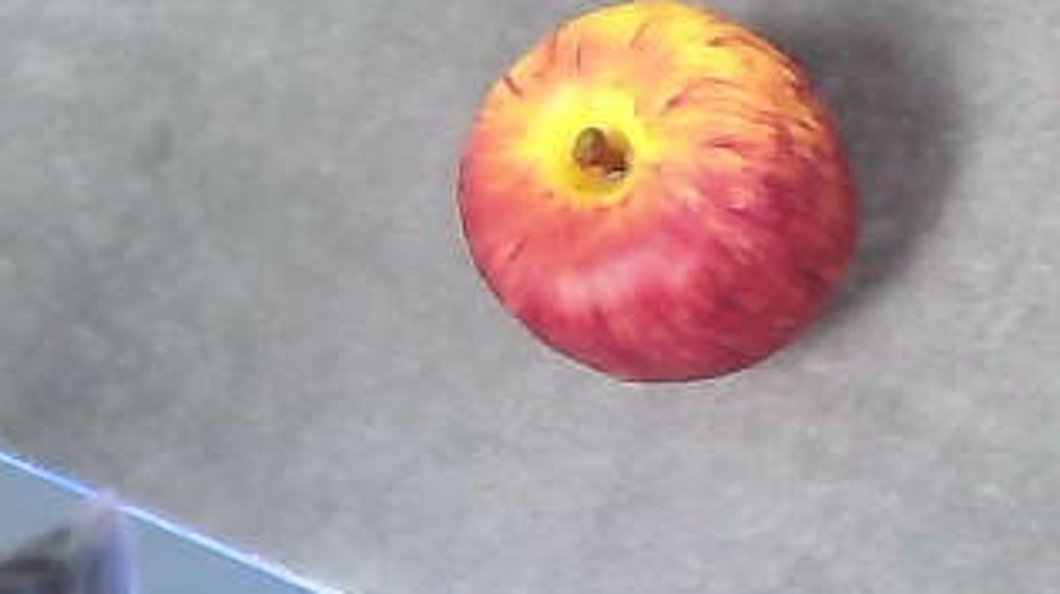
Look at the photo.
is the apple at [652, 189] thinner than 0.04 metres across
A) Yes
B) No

B

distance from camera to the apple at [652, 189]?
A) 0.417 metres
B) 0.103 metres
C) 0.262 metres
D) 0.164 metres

C

